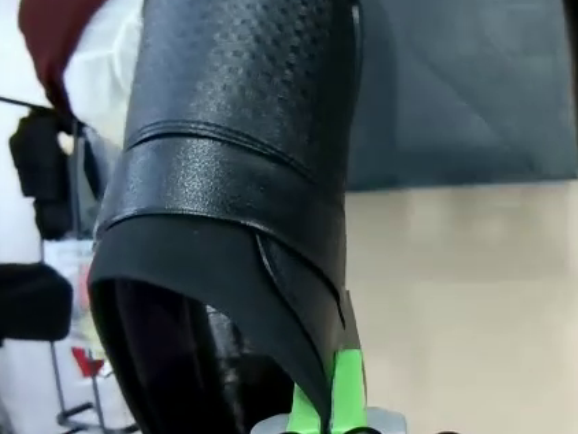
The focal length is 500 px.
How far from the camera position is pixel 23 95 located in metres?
1.941

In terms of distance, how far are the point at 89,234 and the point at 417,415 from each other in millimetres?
1329

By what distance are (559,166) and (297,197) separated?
208 mm

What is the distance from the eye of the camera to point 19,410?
1.992 m

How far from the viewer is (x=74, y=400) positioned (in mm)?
1603

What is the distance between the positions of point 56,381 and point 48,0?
137.3 cm

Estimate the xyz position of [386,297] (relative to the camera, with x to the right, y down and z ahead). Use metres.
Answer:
(0.074, 0.061, 0.367)

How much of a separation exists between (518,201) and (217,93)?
27.2 cm

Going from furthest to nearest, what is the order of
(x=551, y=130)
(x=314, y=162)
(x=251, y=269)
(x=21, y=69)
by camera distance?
(x=21, y=69), (x=551, y=130), (x=314, y=162), (x=251, y=269)

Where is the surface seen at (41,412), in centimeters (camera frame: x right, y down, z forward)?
(-112.6, 85.4, 192.2)

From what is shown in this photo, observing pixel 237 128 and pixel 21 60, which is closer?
pixel 237 128

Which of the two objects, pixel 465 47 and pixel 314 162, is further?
pixel 465 47

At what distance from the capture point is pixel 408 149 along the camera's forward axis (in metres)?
0.298

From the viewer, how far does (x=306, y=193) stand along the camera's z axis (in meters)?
0.133

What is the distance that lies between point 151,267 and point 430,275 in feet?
0.923

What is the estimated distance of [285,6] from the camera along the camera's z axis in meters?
0.143

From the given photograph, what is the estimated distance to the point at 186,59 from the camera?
5.39 inches

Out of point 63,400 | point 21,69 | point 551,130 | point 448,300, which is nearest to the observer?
point 551,130

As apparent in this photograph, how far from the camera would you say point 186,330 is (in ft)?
0.517

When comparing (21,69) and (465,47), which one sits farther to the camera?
(21,69)

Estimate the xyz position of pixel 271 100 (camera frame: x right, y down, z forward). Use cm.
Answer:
(-0.5, -3.2, 13.4)

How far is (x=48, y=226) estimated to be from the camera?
1.515 metres

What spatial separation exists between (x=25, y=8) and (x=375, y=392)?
0.834 meters
